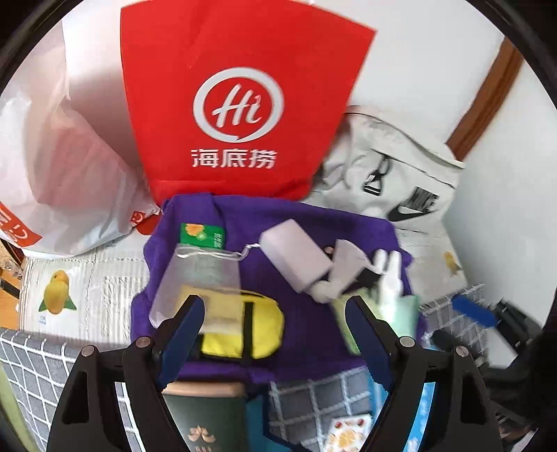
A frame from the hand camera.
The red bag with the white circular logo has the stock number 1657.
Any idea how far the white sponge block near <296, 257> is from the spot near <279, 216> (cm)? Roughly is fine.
Roughly 7cm.
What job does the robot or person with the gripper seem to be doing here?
Sorting small items in a bin
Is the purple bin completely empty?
No, it holds several items
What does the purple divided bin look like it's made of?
Plastic
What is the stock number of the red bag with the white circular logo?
The red bag's stock number is 1657.
